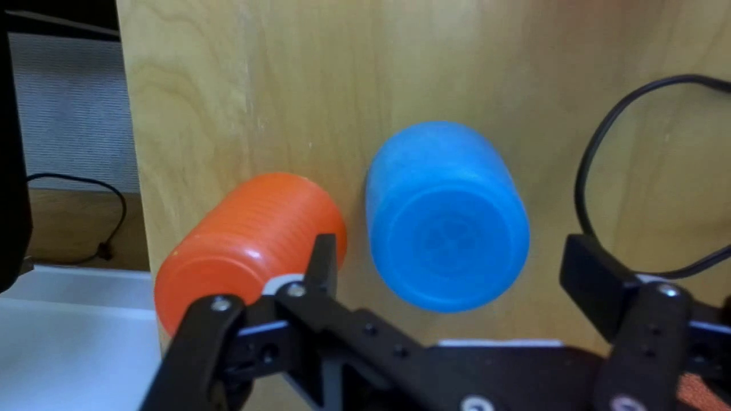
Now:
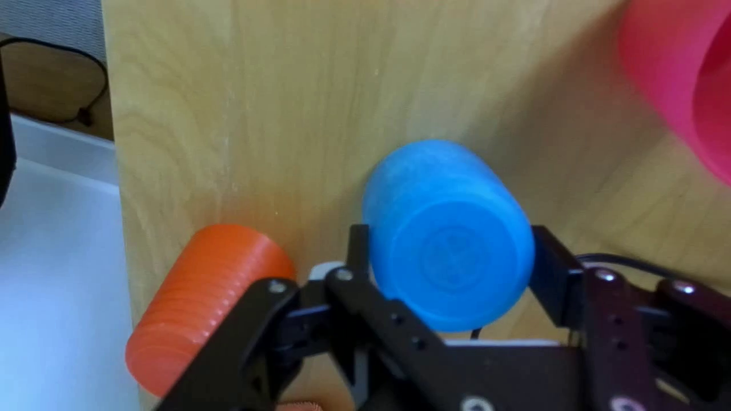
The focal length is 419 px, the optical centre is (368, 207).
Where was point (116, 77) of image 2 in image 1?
[127, 29]
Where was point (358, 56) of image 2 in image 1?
out of view
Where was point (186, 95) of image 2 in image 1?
[200, 24]
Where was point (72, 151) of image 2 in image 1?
[93, 286]
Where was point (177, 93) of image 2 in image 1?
[190, 26]
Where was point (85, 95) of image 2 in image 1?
[105, 229]
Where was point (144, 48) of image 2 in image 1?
out of view
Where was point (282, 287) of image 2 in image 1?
on the gripper
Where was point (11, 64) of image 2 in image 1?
[33, 215]
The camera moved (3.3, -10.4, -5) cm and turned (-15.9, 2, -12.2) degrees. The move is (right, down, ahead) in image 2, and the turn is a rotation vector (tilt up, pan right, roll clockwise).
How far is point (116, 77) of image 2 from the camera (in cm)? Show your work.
Same point in image 1: (127, 29)
Lens distortion: small
Corrected for the turn = (127, 29) rotated by (15.9, -2, 12.2) degrees = (122, -202)
Parallax in y = -202 - 77 = -279 px
Pixels from centre = -202 - 207 = -409 px
Depth = (focal length * move down - pixels from centre * move ahead) / parallax = (419 * (-10.4) - (-409) * (-5)) / (-279) = (-4357.6 - 2045) / (-279) = -6402.6 / (-279) = 22.9 cm
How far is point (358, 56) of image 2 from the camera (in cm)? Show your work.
Same point in image 1: out of view, so can't triangulate
Depth ~ 20.3 cm
